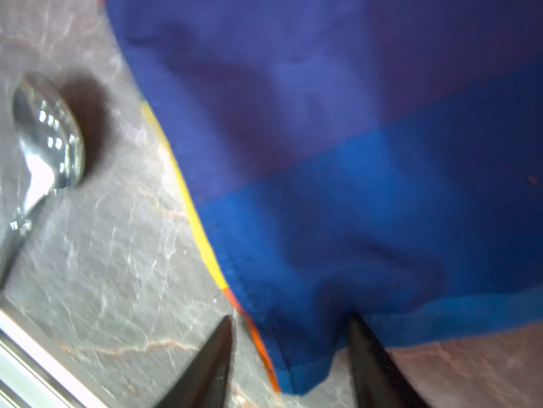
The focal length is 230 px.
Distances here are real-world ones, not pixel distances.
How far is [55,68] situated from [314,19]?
0.343 feet

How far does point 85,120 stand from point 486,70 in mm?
151

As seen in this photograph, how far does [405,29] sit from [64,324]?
19.5 centimetres

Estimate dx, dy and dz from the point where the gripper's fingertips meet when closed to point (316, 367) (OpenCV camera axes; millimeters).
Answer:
(14, 17, 3)

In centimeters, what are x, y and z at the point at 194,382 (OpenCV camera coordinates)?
(-2.1, 4.5, 6.5)

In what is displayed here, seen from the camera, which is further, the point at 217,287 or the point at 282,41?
the point at 217,287

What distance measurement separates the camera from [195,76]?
84 millimetres

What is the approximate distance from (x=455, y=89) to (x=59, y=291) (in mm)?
191

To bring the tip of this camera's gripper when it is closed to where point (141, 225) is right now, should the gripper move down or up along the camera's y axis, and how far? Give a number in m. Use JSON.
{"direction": "up", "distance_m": 0.039}

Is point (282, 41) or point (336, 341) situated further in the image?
point (336, 341)

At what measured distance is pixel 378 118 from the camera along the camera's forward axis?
7.5 centimetres

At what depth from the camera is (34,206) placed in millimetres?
113

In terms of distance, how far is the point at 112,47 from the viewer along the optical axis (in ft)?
0.298

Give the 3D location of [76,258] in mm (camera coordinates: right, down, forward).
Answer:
(-93, 24, 117)

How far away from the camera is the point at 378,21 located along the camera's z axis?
0.068 meters

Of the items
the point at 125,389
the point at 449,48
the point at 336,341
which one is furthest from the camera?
the point at 125,389

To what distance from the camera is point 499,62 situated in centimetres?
6.7

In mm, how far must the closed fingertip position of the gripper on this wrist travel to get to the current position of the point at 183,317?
50

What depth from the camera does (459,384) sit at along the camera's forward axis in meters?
0.093

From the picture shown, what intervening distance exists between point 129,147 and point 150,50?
3.6 cm

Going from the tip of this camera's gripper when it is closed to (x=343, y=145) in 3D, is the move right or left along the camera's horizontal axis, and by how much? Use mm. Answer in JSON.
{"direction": "right", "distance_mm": 20}

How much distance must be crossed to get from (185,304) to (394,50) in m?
0.127

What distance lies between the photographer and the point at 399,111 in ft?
0.241

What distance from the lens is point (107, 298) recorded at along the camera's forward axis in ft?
0.388

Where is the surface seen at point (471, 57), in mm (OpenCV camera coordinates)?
(66, -45, 70)

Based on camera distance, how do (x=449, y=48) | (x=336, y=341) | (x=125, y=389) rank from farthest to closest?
(x=125, y=389), (x=336, y=341), (x=449, y=48)
